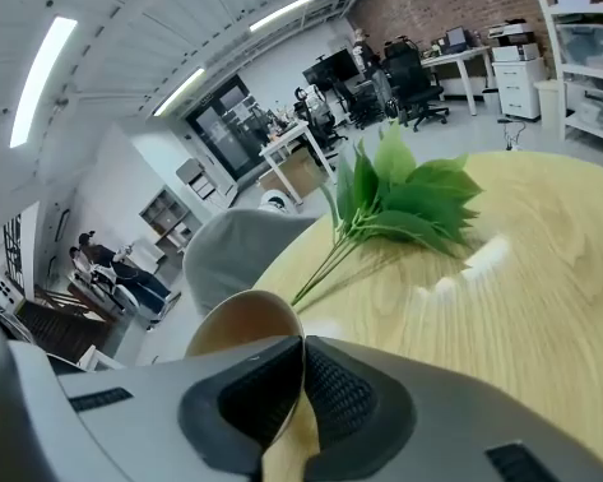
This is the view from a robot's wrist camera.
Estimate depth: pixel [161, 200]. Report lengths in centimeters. Depth: 307cm.
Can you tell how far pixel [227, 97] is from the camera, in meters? That's 4.17m.
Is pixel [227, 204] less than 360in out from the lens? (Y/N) Y
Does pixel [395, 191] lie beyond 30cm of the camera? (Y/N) N
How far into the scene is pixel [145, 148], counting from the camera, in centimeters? The camera is 281cm from pixel [145, 148].
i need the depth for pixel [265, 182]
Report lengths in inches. Roughly 91in.
